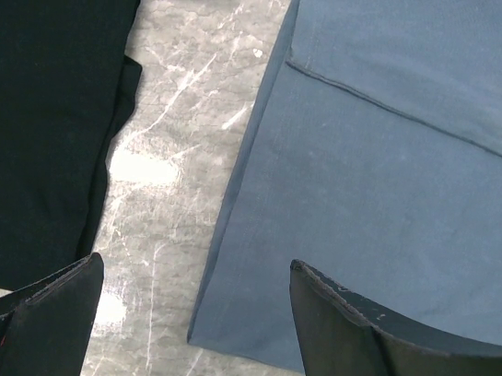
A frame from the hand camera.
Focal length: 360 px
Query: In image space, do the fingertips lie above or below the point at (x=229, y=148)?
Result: below
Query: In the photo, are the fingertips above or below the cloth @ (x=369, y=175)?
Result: below
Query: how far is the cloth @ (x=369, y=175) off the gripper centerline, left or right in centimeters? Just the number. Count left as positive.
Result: -13.7
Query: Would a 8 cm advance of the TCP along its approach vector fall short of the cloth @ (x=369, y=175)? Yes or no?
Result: yes
